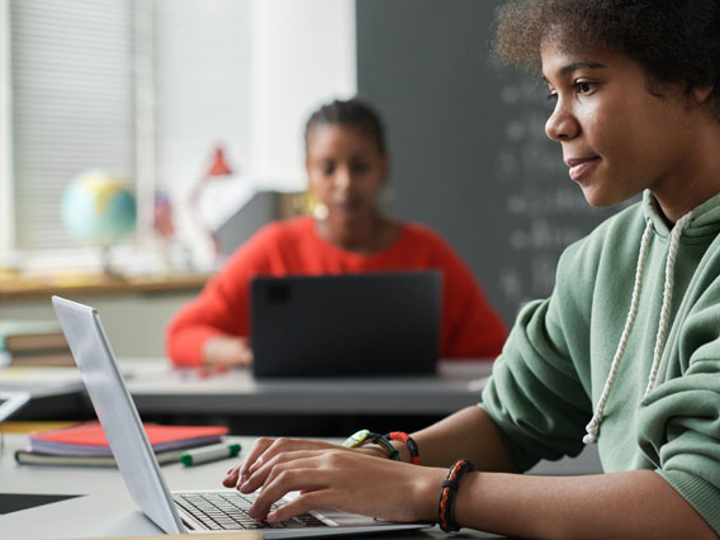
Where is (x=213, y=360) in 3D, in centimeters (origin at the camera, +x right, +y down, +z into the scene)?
(-31, 19, 292)

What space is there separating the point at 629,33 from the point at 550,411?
468 millimetres

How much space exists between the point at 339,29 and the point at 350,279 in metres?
3.27

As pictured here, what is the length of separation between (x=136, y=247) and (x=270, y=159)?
0.83 metres

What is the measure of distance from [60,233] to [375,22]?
140 cm

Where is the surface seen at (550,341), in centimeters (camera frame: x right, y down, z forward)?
(21, 8, 152)

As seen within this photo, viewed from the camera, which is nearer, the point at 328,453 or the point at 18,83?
the point at 328,453

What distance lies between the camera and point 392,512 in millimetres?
1181

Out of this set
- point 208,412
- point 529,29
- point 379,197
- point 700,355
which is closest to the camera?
point 700,355

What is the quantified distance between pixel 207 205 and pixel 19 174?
1011 millimetres

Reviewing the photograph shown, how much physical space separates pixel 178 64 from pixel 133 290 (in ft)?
4.06

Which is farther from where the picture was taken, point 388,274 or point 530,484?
point 388,274

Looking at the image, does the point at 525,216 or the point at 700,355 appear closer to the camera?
the point at 700,355

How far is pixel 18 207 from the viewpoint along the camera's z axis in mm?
4510

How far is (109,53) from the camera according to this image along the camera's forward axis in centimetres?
495

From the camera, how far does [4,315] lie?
3903 mm

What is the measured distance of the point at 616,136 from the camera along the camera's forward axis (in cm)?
126

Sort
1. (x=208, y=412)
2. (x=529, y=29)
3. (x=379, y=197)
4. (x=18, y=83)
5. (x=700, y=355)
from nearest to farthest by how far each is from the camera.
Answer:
(x=700, y=355) → (x=529, y=29) → (x=208, y=412) → (x=379, y=197) → (x=18, y=83)

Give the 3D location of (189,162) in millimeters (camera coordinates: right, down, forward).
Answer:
(-650, -409, 5340)

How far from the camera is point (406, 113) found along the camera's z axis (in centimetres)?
391

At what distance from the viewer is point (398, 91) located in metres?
3.92

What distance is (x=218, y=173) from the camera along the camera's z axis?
4648 millimetres

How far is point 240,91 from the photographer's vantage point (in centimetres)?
558
